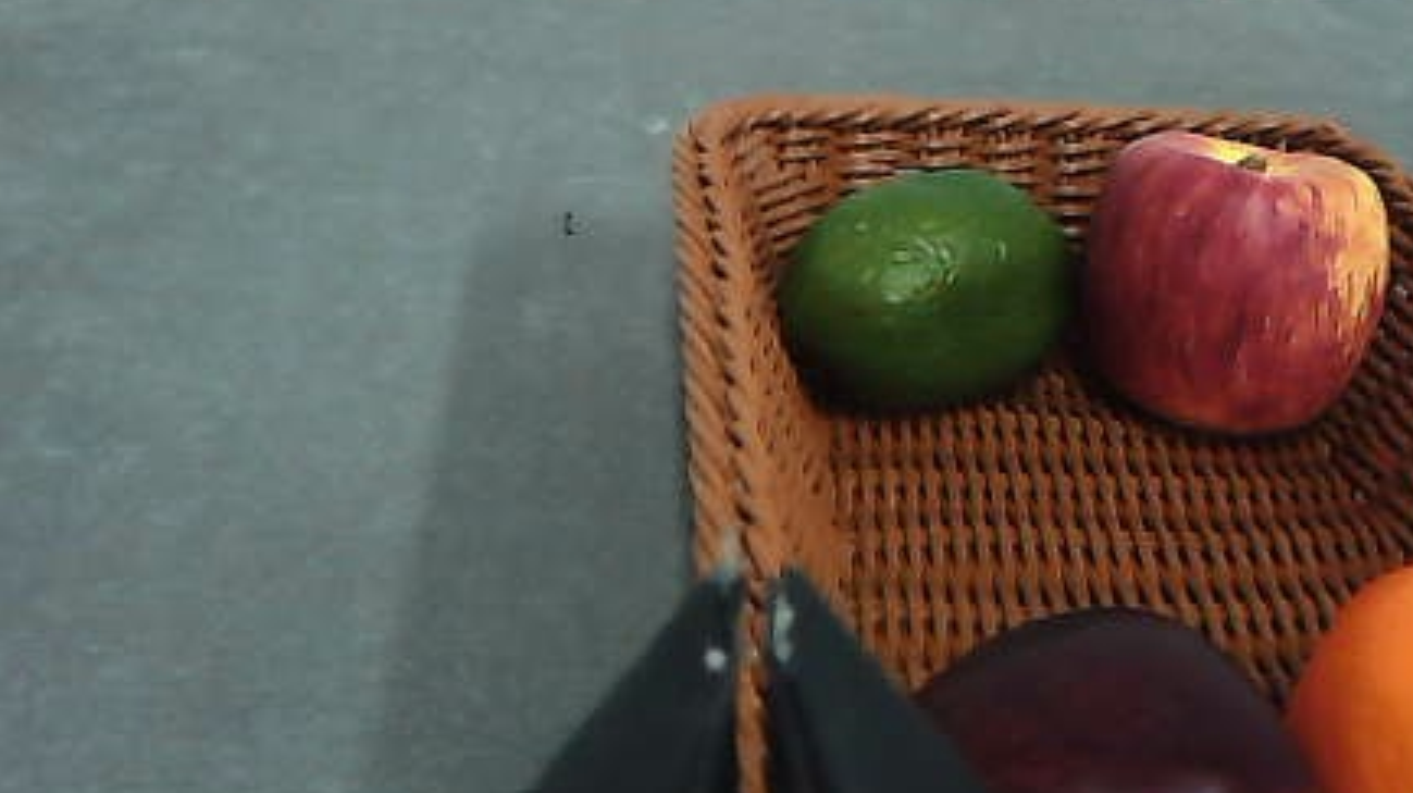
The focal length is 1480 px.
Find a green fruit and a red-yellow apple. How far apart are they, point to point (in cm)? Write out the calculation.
Green fruit: at (931, 282), depth ≈ 34.3 cm
Red-yellow apple: at (1235, 256), depth ≈ 33.7 cm
Difference across the image ≈ 6.8 cm
Depth difference = 34.3 - 33.7 = 0.6 cm
Straight-line distance = √(difference across the image² + depth difference²) = √(6.8² + 0.6²) = 6.8 cm
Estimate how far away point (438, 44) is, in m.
0.61
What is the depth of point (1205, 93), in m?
0.62
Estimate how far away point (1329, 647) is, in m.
0.24
